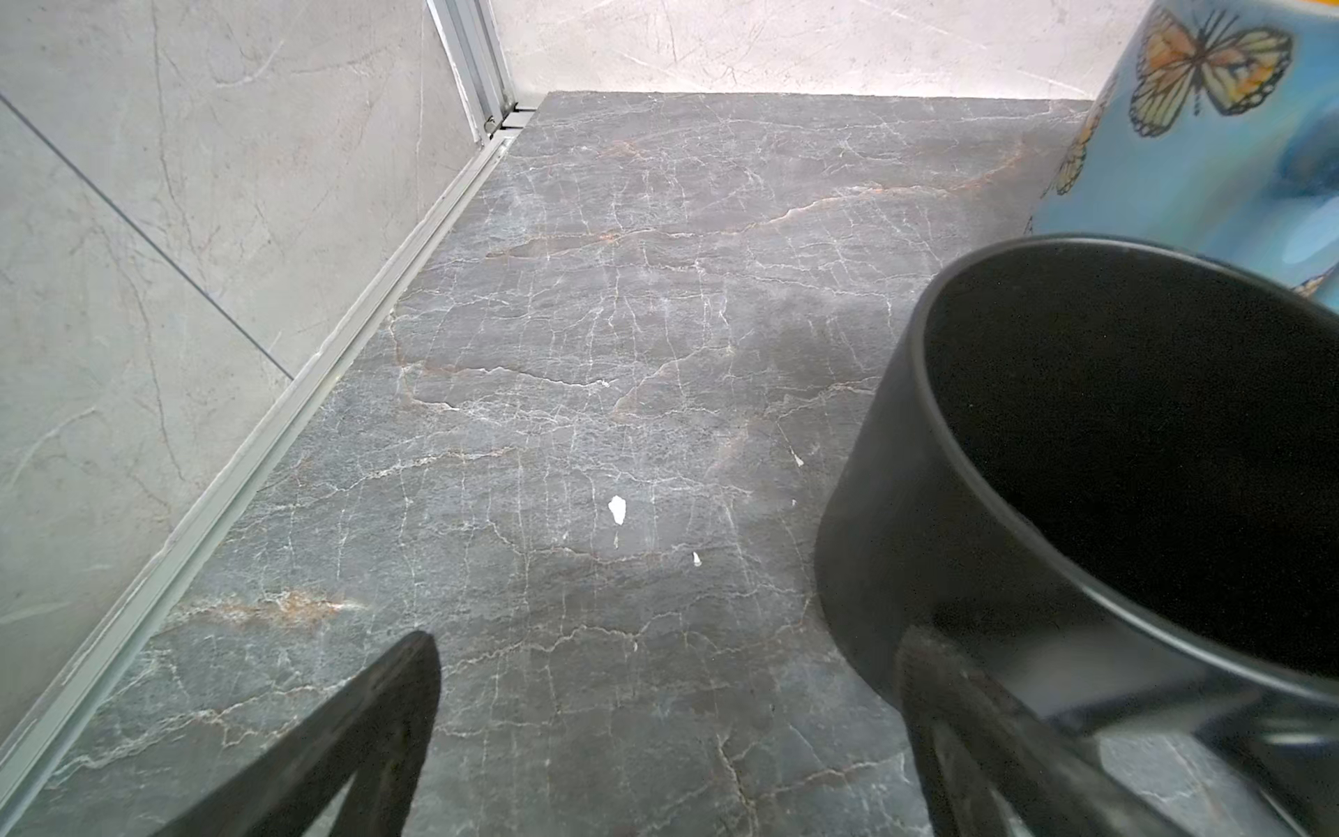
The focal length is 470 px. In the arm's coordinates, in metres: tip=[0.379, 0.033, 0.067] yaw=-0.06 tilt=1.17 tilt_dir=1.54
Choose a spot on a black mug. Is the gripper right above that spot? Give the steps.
Black mug: pixel (1109, 379)
Where the gripper would land: (680, 712)
Offset right in the image ≈ 0.111 m
Offset up in the image ≈ 0.057 m
Image right, in the arm's axes = (cos(yaw), sin(yaw)) = (cos(-0.06), sin(-0.06)) = (0.998, -0.060)
Image up, in the arm's axes = (-sin(yaw), cos(yaw)) = (0.060, 0.998)
Move = offset right * image right + offset up * image up = 0.111 * (0.998, -0.060) + 0.057 * (0.060, 0.998) = (0.114, 0.050) m
Goal = tip + move = (0.379, 0.033) + (0.114, 0.050) = (0.493, 0.083) m
Length of the move = sqrt(0.114^2 + 0.050^2) = 0.124 m
Lined up (within 0.02 m)? 0.124 >= 0.02, so no
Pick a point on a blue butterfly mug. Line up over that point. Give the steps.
Blue butterfly mug: pixel (1201, 155)
Where the gripper would land: (680, 712)
Offset right in the image ≈ 0.154 m
Offset up in the image ≈ 0.113 m
Image right, in the arm's axes = (cos(yaw), sin(yaw)) = (cos(-0.06), sin(-0.06)) = (0.998, -0.060)
Image up, in the arm's axes = (-sin(yaw), cos(yaw)) = (0.060, 0.998)
Move = offset right * image right + offset up * image up = 0.154 * (0.998, -0.060) + 0.113 * (0.060, 0.998) = (0.160, 0.104) m
Goal = tip + move = (0.379, 0.033) + (0.160, 0.104) = (0.539, 0.137) m
Length of the move = sqrt(0.160^2 + 0.104^2) = 0.191 m
Lined up already (within 0.02 m)? 0.191 >= 0.02, so no
